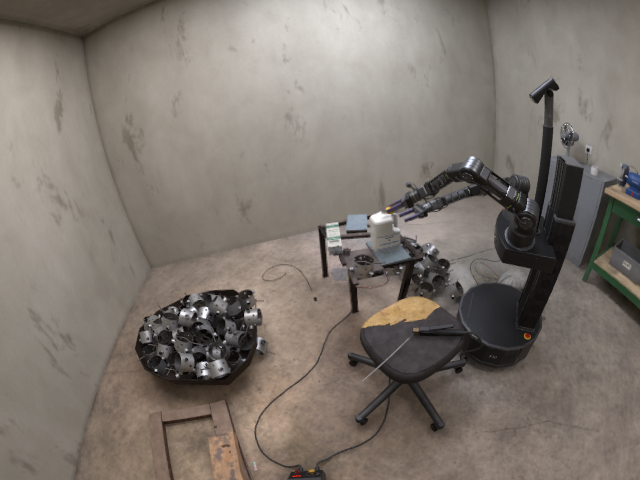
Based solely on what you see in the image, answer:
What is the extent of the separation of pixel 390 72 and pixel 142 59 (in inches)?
102.87

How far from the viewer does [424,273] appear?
6.769 feet

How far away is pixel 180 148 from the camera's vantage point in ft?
7.84

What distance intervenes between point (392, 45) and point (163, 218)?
3.19m

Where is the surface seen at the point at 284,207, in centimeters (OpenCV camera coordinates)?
(-39.5, -36.1, 294.4)

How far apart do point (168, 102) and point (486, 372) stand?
345.1 cm

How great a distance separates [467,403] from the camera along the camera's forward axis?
1.14 metres

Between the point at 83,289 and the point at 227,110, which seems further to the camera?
the point at 227,110

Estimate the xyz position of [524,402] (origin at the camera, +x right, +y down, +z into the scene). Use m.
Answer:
(1.171, 0.931, 1.013)

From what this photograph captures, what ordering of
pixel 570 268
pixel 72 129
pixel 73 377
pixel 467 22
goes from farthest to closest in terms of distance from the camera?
pixel 467 22, pixel 570 268, pixel 72 129, pixel 73 377

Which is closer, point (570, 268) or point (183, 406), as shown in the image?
point (183, 406)

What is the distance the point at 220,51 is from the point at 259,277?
2.27 meters

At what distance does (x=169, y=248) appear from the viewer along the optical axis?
112.88 inches

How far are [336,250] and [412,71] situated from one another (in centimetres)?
231.0

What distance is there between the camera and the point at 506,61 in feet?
7.48

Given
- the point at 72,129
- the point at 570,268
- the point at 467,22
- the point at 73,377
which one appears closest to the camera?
the point at 73,377

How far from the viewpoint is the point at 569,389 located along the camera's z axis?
0.94 meters

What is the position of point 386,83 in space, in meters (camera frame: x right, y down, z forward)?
(0.716, -1.686, 2.485)

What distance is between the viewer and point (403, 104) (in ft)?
8.62

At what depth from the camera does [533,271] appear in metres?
1.15

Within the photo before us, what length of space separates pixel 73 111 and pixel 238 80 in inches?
67.95

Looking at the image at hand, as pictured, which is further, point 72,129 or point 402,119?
point 402,119

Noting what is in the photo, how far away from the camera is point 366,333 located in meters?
1.15
